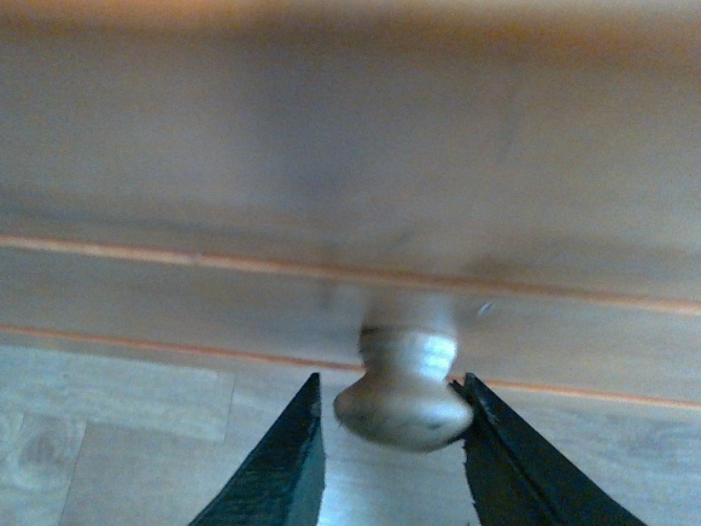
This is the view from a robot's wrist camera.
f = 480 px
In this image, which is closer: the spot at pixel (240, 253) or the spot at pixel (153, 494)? the spot at pixel (240, 253)
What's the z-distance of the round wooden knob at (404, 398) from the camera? 7.6 cm
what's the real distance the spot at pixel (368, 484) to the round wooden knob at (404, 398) 33.6 cm
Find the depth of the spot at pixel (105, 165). 6.9 cm
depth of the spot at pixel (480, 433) 8.5 cm
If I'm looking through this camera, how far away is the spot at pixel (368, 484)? 37.5 cm
